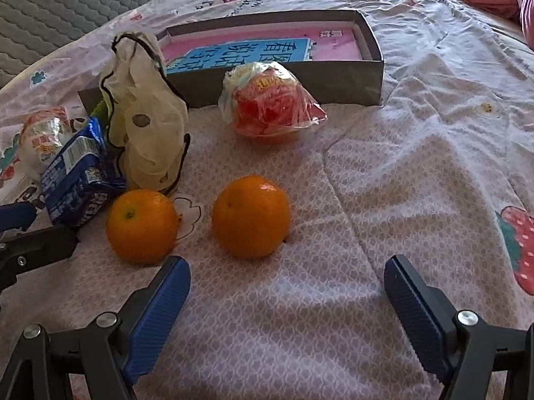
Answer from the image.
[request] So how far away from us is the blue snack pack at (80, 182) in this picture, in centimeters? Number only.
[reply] 14.3
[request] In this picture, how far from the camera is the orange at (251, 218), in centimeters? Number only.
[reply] 12.4
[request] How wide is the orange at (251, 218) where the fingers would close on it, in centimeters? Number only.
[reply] 3.7
